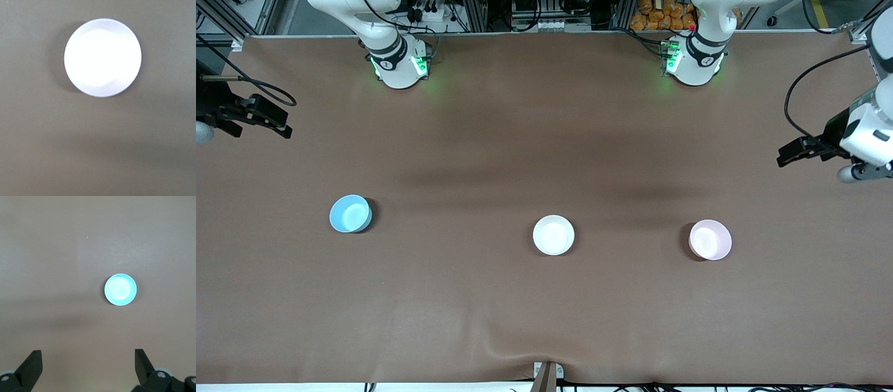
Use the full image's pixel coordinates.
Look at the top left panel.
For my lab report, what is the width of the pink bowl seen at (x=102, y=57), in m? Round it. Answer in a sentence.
In reality, the pink bowl seen at (x=102, y=57) is 0.12 metres wide.
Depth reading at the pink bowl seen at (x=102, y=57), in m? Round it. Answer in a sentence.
The depth of the pink bowl seen at (x=102, y=57) is 0.47 metres.
